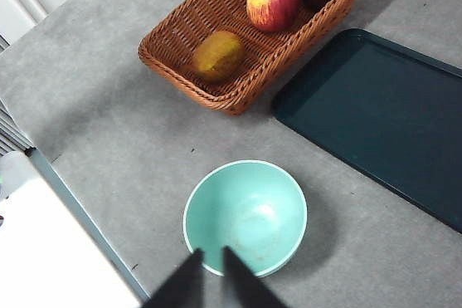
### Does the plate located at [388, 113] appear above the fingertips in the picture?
Yes.

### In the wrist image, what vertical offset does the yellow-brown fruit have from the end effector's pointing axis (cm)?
Up: 3.6 cm.

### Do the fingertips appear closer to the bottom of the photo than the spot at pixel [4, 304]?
No.

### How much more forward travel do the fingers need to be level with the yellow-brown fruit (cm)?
~38.5 cm.

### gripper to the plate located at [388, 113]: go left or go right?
Right.

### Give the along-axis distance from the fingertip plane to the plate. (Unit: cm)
~30.6 cm.

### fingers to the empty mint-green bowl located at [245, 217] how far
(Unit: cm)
~29.1 cm.

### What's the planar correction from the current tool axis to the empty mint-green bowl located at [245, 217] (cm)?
Right: 3.7 cm, then down: 12.5 cm.

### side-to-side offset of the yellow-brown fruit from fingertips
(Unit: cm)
Right: 0.8 cm.

